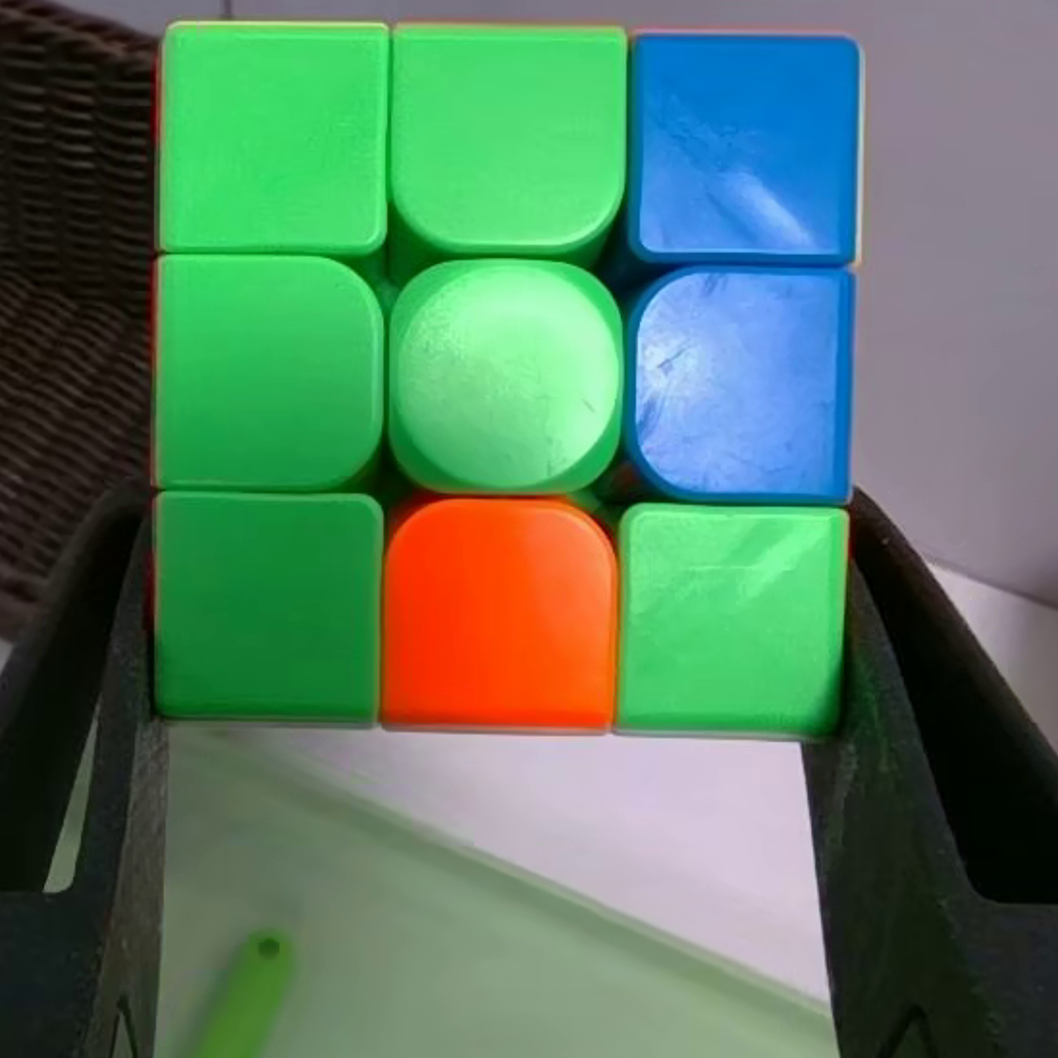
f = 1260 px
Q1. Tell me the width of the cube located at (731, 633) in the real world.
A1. 1.9 centimeters

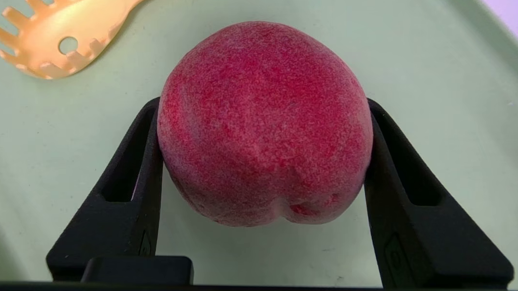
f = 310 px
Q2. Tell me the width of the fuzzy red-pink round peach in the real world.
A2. 6.2 centimeters

